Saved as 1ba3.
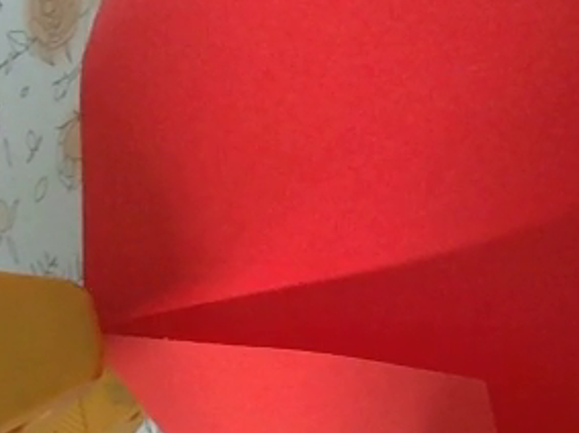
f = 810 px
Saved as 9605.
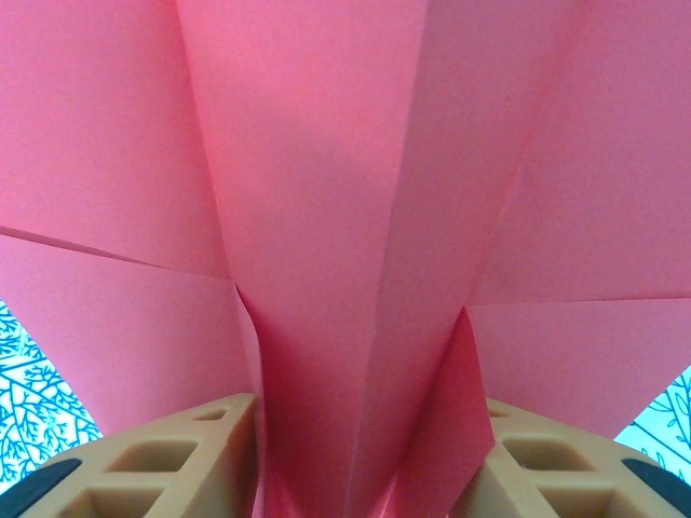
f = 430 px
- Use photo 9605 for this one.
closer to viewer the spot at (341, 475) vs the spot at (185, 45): The spot at (185, 45).
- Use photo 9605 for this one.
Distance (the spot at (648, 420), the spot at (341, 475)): 7.2 centimeters.
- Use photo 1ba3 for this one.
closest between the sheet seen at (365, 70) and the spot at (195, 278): The sheet seen at (365, 70).
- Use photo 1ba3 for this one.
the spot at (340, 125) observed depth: 12.9 centimeters.
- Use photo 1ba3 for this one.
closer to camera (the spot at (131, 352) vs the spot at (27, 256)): The spot at (131, 352).
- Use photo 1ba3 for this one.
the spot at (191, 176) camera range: 15.0 centimeters.
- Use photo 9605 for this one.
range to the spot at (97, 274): 7.5 centimeters.
